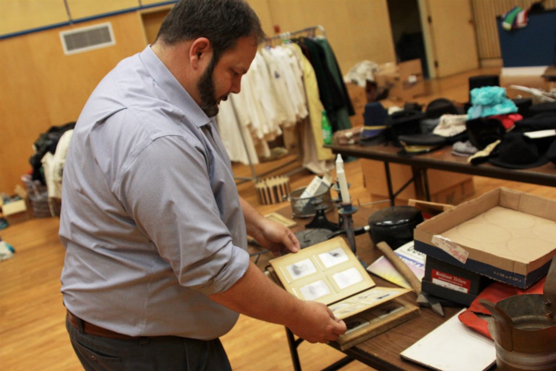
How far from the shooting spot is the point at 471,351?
1.24 metres

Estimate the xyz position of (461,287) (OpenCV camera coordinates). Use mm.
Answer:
(466, 259, 1400)

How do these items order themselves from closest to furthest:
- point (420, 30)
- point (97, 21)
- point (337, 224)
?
1. point (337, 224)
2. point (97, 21)
3. point (420, 30)

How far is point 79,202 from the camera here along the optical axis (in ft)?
4.27

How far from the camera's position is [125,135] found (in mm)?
1142

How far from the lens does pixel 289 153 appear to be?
7840 mm

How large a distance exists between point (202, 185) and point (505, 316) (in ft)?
2.09

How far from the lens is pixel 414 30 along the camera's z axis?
38.5ft

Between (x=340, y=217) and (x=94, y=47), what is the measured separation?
6474 mm

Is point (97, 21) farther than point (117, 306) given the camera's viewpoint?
Yes

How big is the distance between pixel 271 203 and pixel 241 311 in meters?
4.32

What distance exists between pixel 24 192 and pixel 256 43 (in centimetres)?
676

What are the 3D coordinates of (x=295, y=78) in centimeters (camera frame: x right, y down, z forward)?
(18, -113, 582)

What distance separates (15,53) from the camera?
7.33m

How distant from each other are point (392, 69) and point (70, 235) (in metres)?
7.61

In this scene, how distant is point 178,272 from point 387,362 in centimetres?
54

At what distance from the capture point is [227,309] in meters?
1.43

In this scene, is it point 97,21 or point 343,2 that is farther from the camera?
point 343,2

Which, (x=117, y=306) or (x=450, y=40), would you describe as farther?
(x=450, y=40)

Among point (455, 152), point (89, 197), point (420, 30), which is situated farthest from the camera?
point (420, 30)

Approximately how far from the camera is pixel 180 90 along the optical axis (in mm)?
1296

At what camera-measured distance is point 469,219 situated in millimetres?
1617

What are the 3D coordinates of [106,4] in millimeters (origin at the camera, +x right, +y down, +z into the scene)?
(-2360, -2496, 7590)
